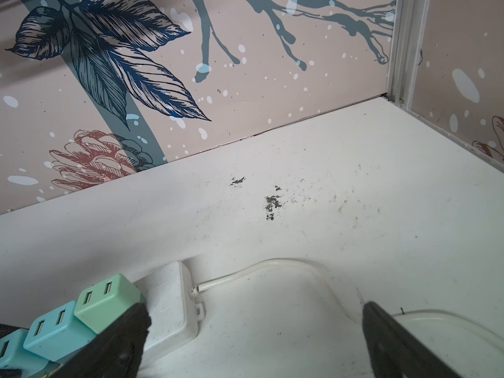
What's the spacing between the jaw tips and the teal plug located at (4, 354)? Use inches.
9 inches

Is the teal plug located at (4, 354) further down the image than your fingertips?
yes

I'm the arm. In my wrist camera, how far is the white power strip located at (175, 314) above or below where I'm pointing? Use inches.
4 inches down

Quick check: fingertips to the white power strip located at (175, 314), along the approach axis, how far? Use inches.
3 inches

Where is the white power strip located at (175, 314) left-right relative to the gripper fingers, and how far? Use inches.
3 inches to the left

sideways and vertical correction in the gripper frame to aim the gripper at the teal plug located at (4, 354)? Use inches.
8 inches to the left and 4 inches down

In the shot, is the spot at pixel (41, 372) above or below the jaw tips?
below

